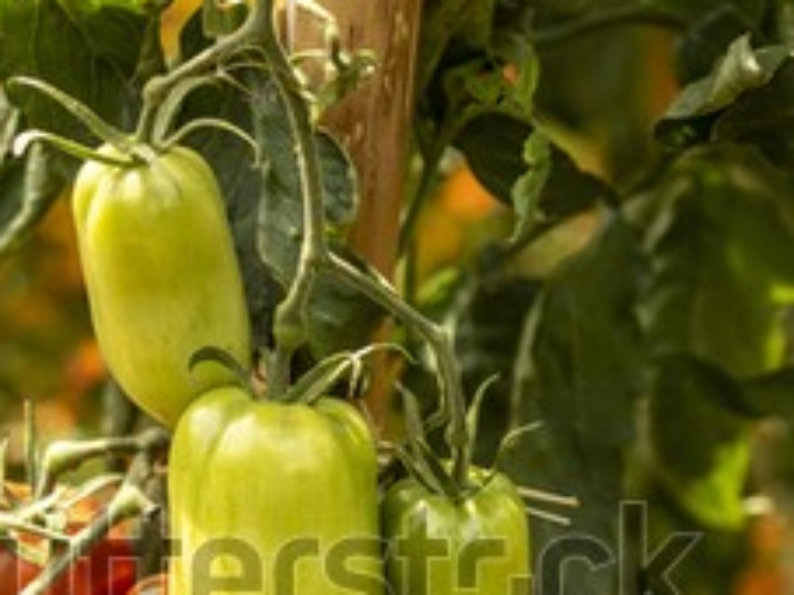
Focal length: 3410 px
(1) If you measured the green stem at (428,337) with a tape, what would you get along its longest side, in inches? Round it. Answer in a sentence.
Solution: I'd guess 2in.
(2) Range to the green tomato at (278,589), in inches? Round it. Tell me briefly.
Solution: About 25in from the camera.
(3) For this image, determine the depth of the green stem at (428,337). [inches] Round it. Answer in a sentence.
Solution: I'd estimate 26in.
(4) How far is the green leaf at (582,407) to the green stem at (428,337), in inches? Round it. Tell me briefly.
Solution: About 7in apart.
